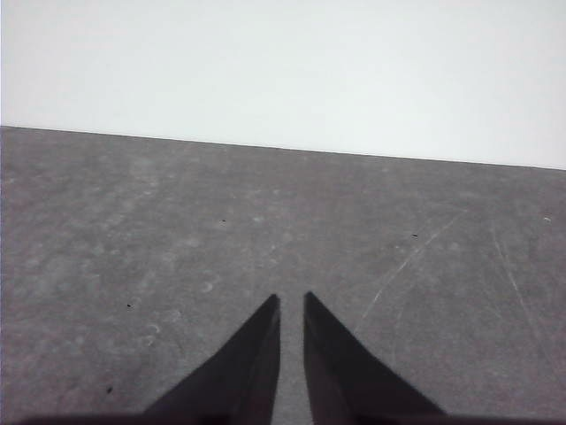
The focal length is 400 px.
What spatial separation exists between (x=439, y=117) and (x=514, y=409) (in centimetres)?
50.1

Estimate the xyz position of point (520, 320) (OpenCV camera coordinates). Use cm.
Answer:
(19.8, 9.4, 34.5)

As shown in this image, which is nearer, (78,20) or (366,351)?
(366,351)

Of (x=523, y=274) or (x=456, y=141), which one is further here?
(x=456, y=141)

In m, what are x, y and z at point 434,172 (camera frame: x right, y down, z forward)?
(0.239, -0.065, 0.660)

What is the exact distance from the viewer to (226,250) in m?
0.410

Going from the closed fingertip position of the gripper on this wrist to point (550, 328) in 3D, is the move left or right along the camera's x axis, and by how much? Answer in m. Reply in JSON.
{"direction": "right", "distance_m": 0.220}

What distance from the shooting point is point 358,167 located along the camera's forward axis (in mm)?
659

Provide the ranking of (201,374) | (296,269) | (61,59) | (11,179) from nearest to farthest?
(201,374), (296,269), (11,179), (61,59)

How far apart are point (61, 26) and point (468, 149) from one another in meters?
0.693

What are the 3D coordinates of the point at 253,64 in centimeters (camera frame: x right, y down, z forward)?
(-5.9, -23.6, 64.1)

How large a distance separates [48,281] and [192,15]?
45.3 cm

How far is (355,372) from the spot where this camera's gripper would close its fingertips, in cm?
4.7

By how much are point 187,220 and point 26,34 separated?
0.462 m

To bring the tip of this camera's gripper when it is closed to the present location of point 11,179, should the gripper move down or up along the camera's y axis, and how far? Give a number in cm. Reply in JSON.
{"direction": "up", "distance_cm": 7.1}

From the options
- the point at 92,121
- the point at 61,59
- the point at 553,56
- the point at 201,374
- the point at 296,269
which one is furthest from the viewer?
the point at 92,121

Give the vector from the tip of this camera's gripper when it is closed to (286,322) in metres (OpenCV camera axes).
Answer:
(-0.003, 0.060, 0.199)

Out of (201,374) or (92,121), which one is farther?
(92,121)

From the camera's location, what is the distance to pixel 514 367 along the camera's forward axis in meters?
0.297

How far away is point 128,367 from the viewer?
27.2 cm

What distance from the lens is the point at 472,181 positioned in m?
0.638

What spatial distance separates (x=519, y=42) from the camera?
60.4 cm

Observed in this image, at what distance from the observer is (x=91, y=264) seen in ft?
1.216

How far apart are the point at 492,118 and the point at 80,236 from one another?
626 millimetres

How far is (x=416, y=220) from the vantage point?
498 mm

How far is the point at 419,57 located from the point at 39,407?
0.632m

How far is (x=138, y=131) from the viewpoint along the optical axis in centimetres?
70.5
